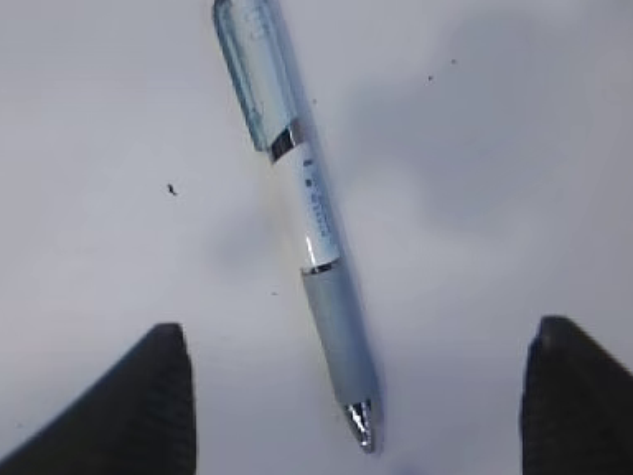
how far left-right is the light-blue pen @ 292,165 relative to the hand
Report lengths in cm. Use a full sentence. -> Relative to the jaws, the side-to-side position of the light-blue pen @ 292,165 is 1.5 centimeters to the left.
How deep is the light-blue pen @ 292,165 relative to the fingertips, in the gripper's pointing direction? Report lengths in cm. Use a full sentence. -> Measured along the approach axis, the fingertips are short of the light-blue pen @ 292,165 by 10.5 centimeters.
